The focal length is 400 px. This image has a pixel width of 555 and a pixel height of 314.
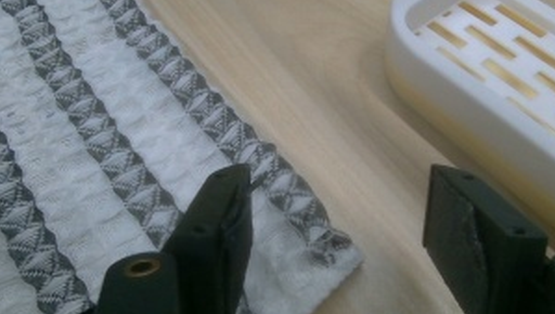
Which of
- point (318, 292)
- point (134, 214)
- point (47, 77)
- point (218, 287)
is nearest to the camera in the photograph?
point (218, 287)

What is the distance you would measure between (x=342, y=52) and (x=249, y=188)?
0.303 feet

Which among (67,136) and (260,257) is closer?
(260,257)

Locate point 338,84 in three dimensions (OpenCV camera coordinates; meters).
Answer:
(0.024, -0.028, 0.156)

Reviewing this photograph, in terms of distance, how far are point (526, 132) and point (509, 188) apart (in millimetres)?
22

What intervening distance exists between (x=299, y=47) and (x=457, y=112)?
0.070 m

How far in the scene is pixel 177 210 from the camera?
0.130 meters

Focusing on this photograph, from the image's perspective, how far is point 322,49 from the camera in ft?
0.545

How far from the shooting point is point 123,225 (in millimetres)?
129

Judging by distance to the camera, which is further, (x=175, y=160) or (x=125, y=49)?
(x=125, y=49)

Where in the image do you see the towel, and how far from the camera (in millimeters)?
[49, 147], 148 millimeters

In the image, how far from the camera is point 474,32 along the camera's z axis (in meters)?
0.151

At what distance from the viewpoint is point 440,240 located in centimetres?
8.8

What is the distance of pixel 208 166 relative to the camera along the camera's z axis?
13.7cm

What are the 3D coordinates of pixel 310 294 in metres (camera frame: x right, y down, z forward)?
(0.009, 0.037, 0.108)

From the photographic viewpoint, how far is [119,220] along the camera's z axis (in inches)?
5.13

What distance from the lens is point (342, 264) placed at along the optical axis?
112 millimetres

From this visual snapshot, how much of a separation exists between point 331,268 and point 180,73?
0.308 ft
